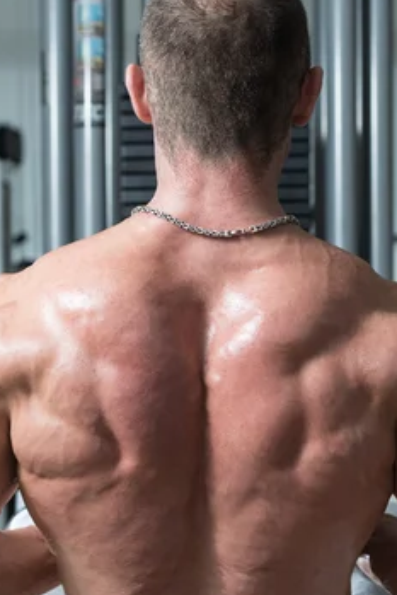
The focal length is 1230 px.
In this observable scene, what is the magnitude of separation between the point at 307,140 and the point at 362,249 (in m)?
0.31

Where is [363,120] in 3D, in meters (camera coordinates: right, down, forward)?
(0.41, -0.44, 3.07)

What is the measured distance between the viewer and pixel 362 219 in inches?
121

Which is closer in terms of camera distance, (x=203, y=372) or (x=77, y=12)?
(x=203, y=372)

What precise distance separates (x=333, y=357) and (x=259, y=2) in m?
0.33

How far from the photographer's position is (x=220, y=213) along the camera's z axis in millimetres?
1156

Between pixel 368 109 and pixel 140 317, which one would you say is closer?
pixel 140 317

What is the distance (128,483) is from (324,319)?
9.2 inches

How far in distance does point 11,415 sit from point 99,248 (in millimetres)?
175

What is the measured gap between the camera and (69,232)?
2991 mm

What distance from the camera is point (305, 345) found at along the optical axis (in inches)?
43.6

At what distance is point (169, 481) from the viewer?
44.3 inches

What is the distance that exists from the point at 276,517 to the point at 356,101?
1.99 meters

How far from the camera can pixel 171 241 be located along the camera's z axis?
1144 mm

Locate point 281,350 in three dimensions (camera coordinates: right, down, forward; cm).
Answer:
(7, 5, 111)

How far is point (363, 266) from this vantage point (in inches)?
46.1

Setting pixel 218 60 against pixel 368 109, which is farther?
pixel 368 109

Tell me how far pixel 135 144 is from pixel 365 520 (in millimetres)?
1852

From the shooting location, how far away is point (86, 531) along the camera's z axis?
3.80 ft

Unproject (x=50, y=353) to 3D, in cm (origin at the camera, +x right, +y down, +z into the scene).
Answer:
(-13, 5, 110)

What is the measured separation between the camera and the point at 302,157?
9.70 ft
